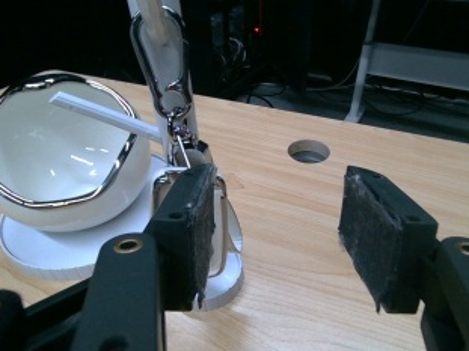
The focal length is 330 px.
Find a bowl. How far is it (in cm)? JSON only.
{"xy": [62, 164], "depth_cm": 31.2}
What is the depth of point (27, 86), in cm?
25.6
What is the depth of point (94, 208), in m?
0.250
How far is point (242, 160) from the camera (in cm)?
38.4
